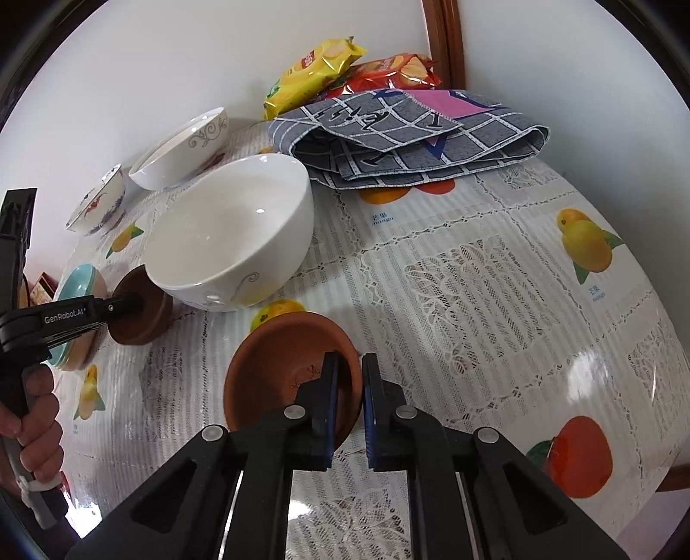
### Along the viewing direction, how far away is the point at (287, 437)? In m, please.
Approximately 0.07 metres.

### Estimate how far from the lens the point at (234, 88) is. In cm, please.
Approximately 36 centimetres.

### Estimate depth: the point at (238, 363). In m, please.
Approximately 0.11 metres.

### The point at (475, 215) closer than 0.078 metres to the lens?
No.

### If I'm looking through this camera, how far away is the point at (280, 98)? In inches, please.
Approximately 12 inches.

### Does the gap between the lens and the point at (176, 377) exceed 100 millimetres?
Yes.

